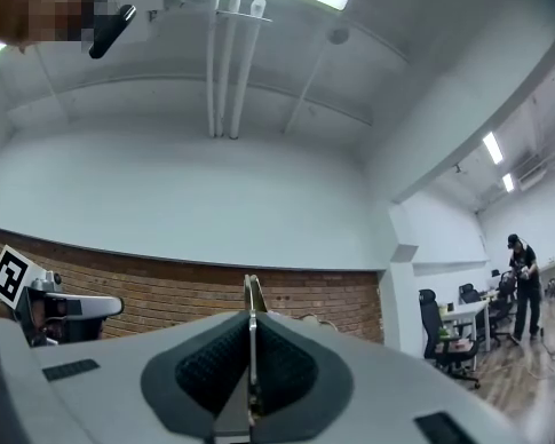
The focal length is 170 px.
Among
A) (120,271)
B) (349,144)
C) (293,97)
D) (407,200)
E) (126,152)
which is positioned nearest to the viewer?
(120,271)

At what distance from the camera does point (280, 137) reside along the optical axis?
201.6 cm

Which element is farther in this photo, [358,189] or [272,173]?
[358,189]

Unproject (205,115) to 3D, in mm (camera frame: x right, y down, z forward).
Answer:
(-815, -1288, 1757)

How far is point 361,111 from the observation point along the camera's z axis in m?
2.035

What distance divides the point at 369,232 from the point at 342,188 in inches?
22.61

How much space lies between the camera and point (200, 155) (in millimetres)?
1532

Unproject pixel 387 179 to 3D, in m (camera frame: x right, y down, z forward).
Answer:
(1.277, -0.495, 1.858)

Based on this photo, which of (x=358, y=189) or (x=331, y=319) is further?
(x=358, y=189)

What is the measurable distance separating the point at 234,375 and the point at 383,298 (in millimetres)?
2021

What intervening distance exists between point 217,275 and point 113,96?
2.372 meters

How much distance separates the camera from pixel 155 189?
123.1 centimetres

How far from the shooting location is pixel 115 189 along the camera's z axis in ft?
3.625

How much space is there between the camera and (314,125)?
205.9 cm

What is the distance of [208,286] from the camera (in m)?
1.179

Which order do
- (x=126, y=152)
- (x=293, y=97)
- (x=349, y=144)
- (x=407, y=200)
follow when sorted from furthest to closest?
1. (x=349, y=144)
2. (x=407, y=200)
3. (x=293, y=97)
4. (x=126, y=152)

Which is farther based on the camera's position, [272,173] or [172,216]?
[272,173]

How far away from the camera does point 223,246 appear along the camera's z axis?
1.223 m

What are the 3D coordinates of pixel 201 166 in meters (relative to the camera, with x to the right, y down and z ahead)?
(-0.692, -0.528, 1.476)

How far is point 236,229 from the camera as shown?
4.326ft

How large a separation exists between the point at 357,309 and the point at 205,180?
72.97 inches

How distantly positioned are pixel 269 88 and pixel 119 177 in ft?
5.740

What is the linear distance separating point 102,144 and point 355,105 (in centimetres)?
309.2
